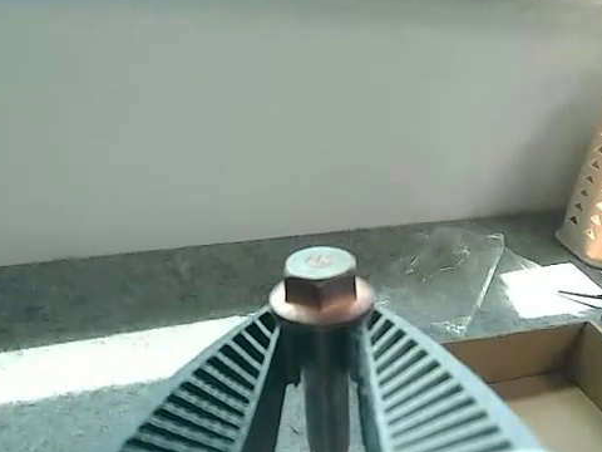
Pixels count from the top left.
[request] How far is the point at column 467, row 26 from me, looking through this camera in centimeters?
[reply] approximately 50.9 centimeters
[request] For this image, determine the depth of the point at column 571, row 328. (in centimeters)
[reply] approximately 40.1 centimeters
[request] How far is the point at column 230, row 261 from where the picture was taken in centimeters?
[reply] approximately 50.8 centimeters
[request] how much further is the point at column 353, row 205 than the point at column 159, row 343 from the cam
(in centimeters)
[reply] approximately 16.0 centimeters
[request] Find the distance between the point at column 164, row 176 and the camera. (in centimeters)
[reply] approximately 48.0 centimeters
